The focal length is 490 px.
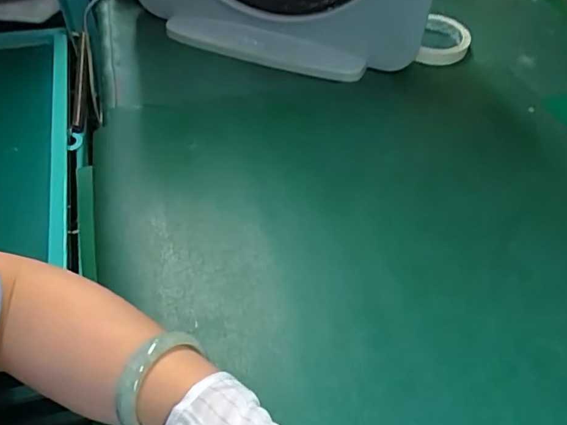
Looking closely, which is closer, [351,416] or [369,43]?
[351,416]

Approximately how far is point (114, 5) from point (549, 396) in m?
0.660

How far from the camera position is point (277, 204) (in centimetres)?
46.6

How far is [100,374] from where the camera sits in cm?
28.3

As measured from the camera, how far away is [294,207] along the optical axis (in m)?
0.466

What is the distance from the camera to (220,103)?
53.3 cm

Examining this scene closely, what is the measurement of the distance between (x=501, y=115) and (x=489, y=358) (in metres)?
0.318

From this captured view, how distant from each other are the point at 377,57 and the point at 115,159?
1.176 ft

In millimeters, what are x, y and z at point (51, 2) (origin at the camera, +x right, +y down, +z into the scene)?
(-347, -308, 774)

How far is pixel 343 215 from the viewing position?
0.461 meters

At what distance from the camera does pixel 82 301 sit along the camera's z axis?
315 millimetres

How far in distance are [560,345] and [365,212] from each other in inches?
7.79

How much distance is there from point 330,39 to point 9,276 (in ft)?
1.490

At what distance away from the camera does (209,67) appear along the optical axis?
1.914 feet

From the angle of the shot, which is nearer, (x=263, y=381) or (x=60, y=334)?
(x=60, y=334)

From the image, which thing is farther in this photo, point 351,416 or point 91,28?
point 91,28

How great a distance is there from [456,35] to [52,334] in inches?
24.49

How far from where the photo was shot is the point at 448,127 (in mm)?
576

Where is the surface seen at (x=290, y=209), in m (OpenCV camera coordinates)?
(0.006, -0.001, 0.465)

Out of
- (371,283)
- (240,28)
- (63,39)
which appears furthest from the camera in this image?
(63,39)

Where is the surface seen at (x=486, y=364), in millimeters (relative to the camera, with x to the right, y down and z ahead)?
(156, 118, 363)

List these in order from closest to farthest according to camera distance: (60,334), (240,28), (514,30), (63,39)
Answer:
(60,334)
(240,28)
(514,30)
(63,39)

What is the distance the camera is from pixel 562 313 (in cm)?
39.6
